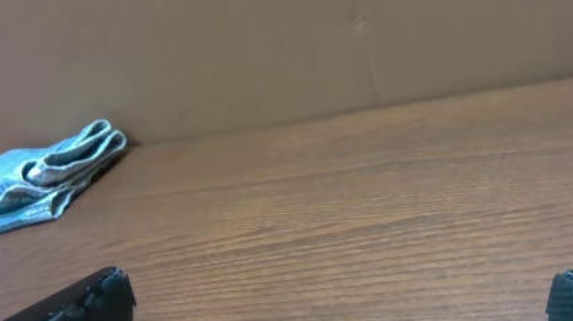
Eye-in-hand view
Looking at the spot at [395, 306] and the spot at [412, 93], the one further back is the spot at [412, 93].
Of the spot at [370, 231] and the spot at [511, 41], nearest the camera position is the spot at [370, 231].
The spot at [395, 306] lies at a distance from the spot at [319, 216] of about 14.6 cm.
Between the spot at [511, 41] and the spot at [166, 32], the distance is 47.6 cm.
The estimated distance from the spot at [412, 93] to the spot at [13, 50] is 63.4 cm.
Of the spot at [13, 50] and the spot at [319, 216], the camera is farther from the spot at [13, 50].
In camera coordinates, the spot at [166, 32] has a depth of 65.5 cm.
